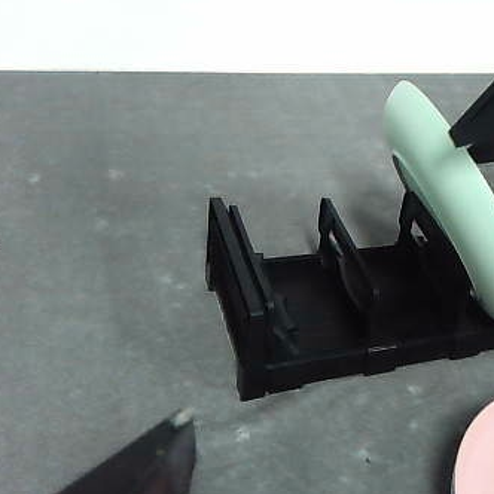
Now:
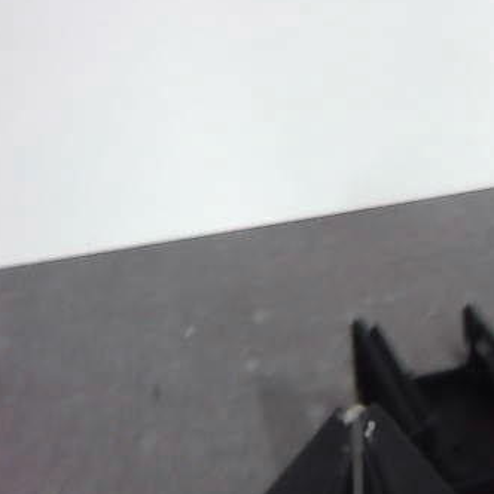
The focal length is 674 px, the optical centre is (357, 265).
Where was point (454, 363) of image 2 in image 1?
[305, 249]
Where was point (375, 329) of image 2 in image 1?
[233, 208]
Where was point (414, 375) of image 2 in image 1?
[265, 256]
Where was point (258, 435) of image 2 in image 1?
[101, 296]
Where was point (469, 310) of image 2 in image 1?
[326, 202]
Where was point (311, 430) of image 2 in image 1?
[156, 297]
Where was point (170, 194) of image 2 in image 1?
[22, 19]
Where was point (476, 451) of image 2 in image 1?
[311, 333]
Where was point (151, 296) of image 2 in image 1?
out of view
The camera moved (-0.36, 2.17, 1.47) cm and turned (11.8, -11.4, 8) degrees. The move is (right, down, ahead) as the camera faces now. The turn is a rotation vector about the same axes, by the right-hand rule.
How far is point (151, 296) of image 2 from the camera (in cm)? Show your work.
Same point in image 1: out of view, so can't triangulate
Depth ≈ 65.6 cm
